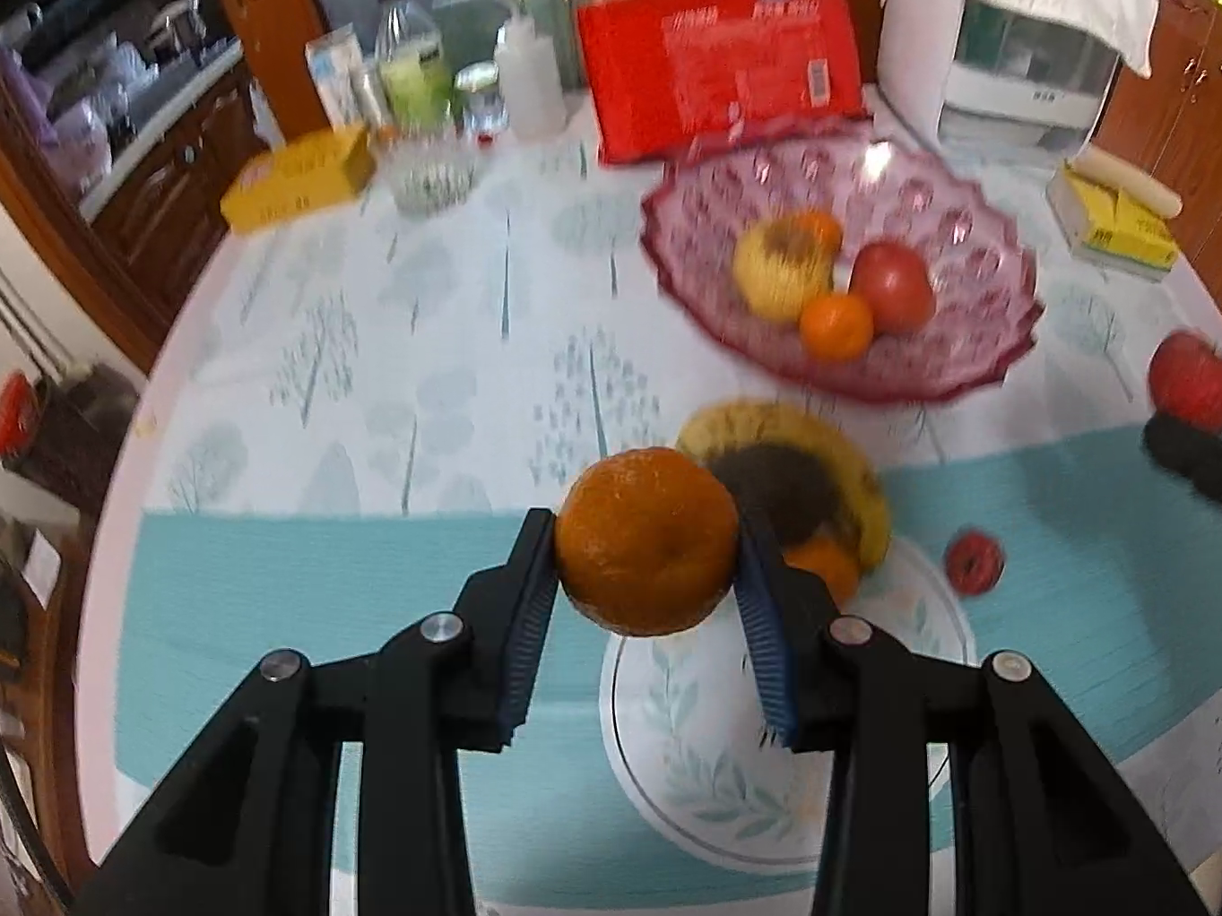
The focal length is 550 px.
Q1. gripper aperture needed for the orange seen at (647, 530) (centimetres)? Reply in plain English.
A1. The orange seen at (647, 530): about 3.6 cm.

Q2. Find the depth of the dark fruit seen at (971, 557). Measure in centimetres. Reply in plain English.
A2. Looks like 24.5 cm.

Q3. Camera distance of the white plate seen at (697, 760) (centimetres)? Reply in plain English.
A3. Maybe 22.9 cm.

